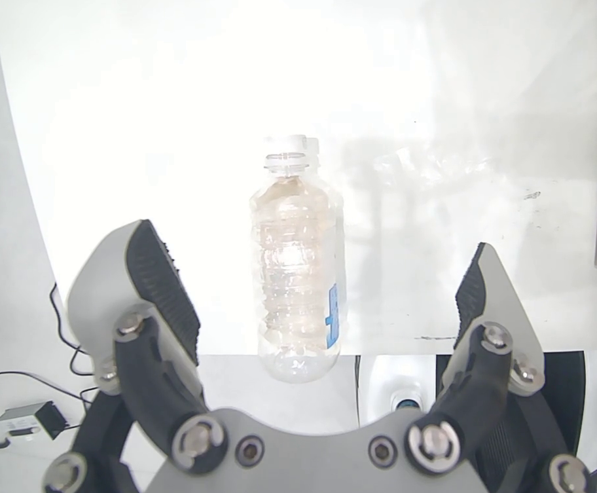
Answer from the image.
Pixel (199, 263) is how far from the camera in mm?
285 millimetres
Quick one: how much further out is pixel (119, 156) than pixel (542, 6) in mm?
71 millimetres
In terms of distance from the camera, by what margin does pixel (78, 408) exceed pixel (468, 193) in mm?
946 millimetres
Need the camera-distance difference: pixel (51, 313) minus pixel (217, 224). (in mm)
802 millimetres
